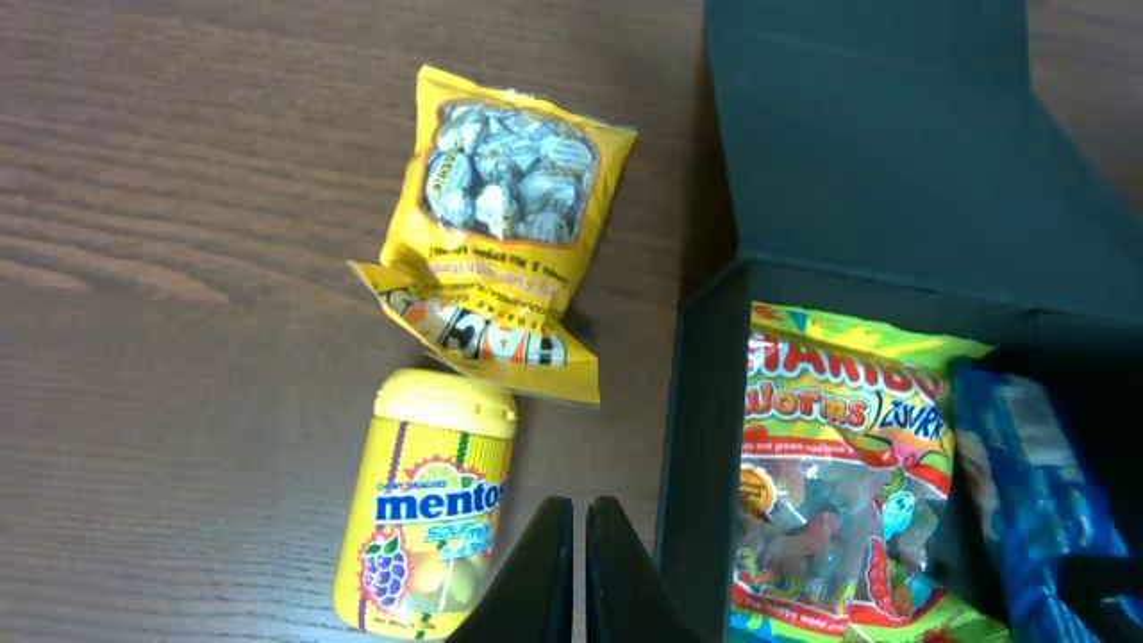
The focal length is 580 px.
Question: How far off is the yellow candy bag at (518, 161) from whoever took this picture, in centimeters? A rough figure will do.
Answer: 26

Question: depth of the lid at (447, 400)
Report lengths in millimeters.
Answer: 213

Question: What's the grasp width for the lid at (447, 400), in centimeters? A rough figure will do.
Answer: 2

